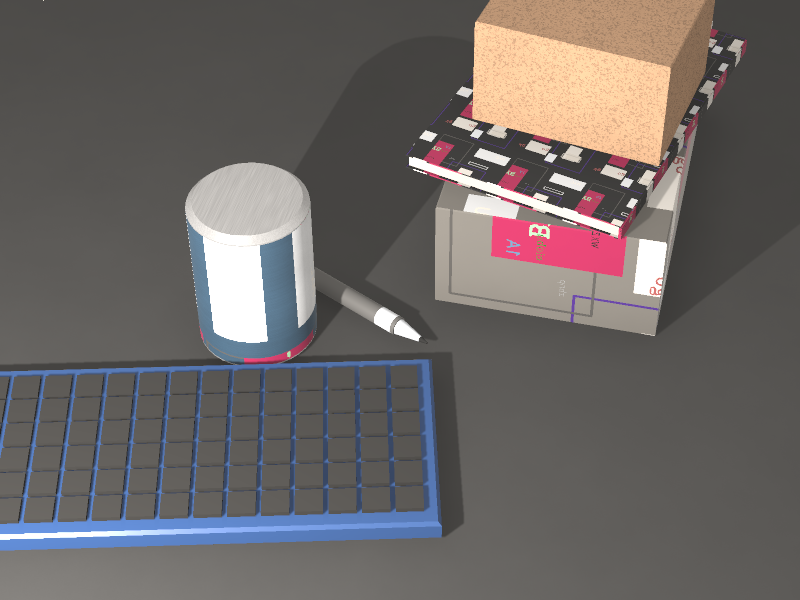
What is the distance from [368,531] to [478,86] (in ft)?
0.970

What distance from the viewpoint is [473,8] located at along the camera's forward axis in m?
1.369

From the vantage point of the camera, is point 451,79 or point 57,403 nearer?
point 57,403

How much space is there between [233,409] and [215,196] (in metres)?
0.127

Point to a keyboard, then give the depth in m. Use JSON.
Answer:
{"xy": [218, 455], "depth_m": 1.021}

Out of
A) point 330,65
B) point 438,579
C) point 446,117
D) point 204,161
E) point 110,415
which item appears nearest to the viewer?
point 438,579

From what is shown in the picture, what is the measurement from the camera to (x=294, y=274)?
1051mm

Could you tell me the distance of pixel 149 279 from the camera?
1.153 metres

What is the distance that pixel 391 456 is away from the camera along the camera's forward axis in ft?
3.359

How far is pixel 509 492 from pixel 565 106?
0.799 feet

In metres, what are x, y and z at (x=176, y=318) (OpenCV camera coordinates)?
(-0.143, 0.012, 1.127)

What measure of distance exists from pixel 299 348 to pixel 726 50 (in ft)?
1.155

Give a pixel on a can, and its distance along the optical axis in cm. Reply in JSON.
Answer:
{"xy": [252, 263], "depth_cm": 102.9}

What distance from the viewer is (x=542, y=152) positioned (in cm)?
110.2

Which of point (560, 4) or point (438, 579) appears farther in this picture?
point (560, 4)

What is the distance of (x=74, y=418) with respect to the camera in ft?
3.425

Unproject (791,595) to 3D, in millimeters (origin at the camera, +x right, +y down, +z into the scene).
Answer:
(215, 162, 968)

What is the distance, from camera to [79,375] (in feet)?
3.504

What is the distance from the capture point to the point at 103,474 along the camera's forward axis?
1012 mm
